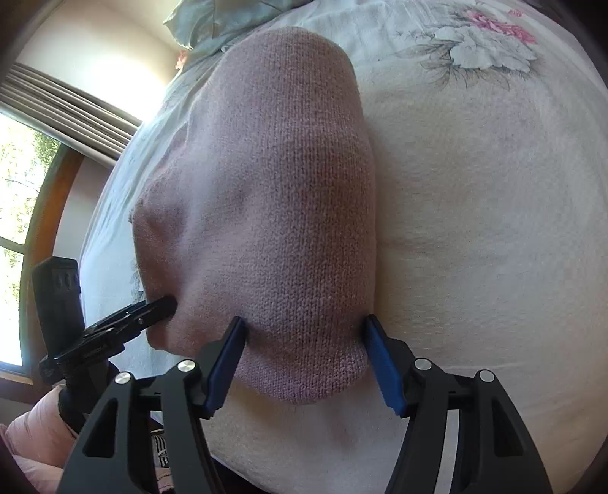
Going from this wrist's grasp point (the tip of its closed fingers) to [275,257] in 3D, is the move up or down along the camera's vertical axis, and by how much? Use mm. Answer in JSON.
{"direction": "up", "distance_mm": 37}

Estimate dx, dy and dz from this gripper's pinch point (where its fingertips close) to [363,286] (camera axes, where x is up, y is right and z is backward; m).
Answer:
(0.023, 0.027, 0.021)

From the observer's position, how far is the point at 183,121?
39.6cm

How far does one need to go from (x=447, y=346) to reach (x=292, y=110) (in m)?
0.156

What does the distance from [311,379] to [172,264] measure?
0.149m

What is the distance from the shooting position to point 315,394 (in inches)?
3.90

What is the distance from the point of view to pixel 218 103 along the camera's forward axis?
13.3cm

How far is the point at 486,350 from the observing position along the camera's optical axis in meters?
0.096

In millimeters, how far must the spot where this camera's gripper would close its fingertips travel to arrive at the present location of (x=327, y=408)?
67

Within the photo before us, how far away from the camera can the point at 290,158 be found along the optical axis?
0.103 metres

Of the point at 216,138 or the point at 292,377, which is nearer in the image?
the point at 292,377

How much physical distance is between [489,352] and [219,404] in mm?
140

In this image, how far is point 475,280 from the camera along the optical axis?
0.357 ft

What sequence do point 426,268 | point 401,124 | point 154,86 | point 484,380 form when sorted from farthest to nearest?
point 154,86
point 401,124
point 426,268
point 484,380

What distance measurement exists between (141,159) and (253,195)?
1.703ft

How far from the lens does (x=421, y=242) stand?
12.9 cm

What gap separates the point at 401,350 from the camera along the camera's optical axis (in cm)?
8.2

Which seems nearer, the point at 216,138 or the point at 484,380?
the point at 484,380

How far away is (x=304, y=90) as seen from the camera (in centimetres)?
10.4

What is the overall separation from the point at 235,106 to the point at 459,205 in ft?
0.509

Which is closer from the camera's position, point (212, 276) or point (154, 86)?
point (212, 276)

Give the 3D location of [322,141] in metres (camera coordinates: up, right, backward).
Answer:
(0.055, 0.009, -0.101)

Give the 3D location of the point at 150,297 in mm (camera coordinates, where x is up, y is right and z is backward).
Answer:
(-36, -145, -182)

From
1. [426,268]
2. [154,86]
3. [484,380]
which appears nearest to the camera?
[484,380]

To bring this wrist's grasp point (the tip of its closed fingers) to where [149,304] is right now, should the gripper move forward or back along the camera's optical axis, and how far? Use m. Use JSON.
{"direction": "forward", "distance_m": 0.044}

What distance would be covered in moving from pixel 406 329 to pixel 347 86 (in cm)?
15.0

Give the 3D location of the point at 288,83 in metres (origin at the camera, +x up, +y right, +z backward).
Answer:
(0.099, -0.009, -0.104)
